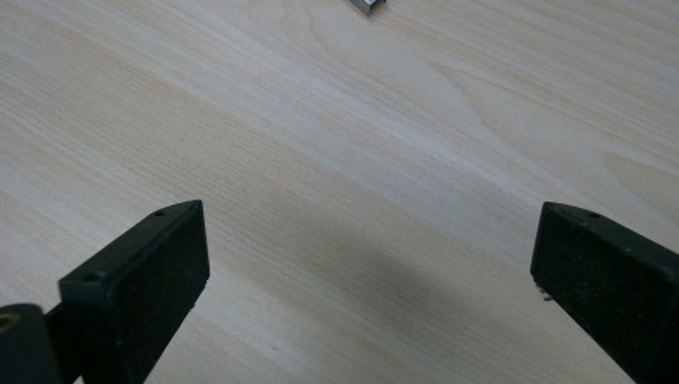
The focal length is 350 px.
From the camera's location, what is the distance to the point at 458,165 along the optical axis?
6.11 inches

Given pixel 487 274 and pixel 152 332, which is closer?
pixel 152 332

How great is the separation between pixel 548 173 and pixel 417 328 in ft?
0.292

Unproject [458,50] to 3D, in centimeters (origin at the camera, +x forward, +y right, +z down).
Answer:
(16.8, 5.8, -6.8)

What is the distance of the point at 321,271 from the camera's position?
147 mm

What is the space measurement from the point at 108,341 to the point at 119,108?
5.58 inches

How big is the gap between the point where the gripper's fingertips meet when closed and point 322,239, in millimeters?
43

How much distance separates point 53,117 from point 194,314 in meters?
0.118

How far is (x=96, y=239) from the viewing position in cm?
15.2

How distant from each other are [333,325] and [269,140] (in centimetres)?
8.6

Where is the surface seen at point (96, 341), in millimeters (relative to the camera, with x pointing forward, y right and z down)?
(58, -41, 25)

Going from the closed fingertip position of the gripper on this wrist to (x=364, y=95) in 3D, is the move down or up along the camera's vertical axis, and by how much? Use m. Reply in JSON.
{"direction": "up", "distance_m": 0.052}

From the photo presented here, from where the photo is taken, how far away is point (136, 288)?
63 mm

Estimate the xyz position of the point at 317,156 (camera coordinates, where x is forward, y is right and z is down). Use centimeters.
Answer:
(15.8, -1.0, -1.6)

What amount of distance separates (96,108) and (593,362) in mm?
244

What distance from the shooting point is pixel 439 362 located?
0.138 metres

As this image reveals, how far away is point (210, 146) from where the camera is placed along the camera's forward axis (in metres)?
0.160

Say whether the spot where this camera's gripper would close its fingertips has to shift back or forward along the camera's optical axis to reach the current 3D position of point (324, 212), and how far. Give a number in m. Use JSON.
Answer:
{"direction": "forward", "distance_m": 0.040}

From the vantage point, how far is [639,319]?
0.205 ft

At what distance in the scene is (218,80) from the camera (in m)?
0.167

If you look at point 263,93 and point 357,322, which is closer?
point 357,322

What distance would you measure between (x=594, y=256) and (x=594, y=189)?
0.331 ft

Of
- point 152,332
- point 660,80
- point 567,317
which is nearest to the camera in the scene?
point 152,332

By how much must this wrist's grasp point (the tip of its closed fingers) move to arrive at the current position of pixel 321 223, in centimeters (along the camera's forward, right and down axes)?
(3.9, -1.7, 0.7)

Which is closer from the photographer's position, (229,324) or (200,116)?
(229,324)

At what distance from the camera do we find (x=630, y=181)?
0.152 meters

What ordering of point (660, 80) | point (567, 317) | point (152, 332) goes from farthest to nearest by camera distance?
point (660, 80) → point (567, 317) → point (152, 332)
